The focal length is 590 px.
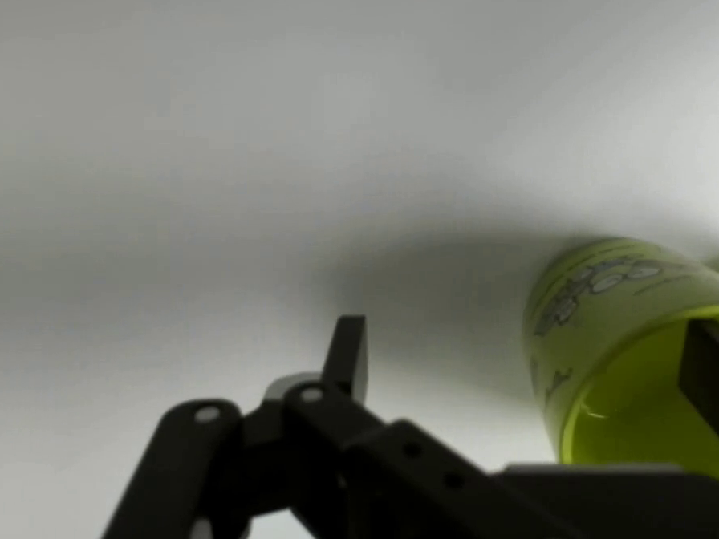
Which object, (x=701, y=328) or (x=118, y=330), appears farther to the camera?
(x=118, y=330)

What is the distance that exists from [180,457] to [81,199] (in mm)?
200

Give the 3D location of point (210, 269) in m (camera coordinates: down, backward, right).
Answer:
(0.000, -0.267, -0.065)

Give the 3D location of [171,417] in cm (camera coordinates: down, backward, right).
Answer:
(2.7, -11.1, -3.4)

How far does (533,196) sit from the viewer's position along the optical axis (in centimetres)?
24.0

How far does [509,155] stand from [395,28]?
6.8 cm

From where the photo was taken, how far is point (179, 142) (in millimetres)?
255

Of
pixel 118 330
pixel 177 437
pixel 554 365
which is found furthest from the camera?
pixel 118 330

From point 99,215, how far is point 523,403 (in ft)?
0.67

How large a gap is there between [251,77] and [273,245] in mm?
70

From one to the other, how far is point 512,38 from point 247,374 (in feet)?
0.61

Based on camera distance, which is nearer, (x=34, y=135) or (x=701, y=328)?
(x=701, y=328)

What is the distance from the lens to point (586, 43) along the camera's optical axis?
223 millimetres

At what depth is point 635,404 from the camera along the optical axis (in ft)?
0.77

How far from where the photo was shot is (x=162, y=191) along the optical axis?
0.857 ft

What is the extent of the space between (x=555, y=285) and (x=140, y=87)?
187mm

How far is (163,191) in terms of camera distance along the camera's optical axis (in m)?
0.26

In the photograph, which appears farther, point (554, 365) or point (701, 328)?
point (554, 365)

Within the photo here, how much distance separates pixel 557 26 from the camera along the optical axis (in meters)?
0.22

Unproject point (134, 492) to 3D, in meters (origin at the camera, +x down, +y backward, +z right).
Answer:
(0.034, -0.093, -0.034)

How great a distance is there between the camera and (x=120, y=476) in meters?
0.30

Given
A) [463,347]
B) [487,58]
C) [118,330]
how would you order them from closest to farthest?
[487,58] < [463,347] < [118,330]

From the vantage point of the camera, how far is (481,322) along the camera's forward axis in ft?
0.84
